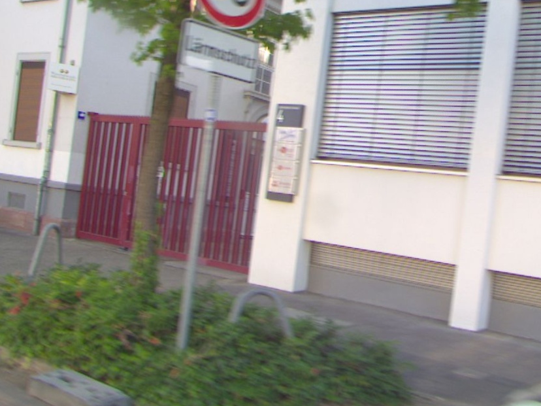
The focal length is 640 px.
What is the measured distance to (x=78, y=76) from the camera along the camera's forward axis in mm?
14736

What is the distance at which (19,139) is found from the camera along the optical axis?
16.2 metres

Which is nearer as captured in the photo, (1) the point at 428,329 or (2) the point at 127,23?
(2) the point at 127,23

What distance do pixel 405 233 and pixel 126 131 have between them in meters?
8.49

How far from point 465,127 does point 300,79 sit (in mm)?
2996

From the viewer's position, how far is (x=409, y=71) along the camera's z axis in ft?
30.8

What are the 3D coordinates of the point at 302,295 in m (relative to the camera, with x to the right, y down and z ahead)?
(0.52, 1.42, 10.30)

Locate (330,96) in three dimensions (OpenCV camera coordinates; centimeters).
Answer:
(97, -163, 1030)

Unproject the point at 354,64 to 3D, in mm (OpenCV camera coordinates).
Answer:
(1319, -2073, 10011)

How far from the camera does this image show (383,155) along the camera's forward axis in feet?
31.2

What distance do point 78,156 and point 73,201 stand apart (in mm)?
942

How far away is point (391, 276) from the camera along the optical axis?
30.9 ft

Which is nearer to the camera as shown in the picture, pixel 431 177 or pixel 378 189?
pixel 431 177

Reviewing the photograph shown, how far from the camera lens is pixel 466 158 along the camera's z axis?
8560 millimetres

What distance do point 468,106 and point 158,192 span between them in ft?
15.3

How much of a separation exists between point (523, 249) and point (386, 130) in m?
2.77

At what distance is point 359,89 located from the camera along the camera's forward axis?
9.92 m

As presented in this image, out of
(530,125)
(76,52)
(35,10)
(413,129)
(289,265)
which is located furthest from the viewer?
(35,10)

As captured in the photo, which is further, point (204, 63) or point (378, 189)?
point (378, 189)

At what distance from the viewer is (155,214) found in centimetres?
604

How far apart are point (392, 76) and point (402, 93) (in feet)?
1.09

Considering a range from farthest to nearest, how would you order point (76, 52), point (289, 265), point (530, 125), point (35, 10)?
point (35, 10) > point (76, 52) > point (289, 265) > point (530, 125)

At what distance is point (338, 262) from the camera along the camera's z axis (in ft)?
33.2
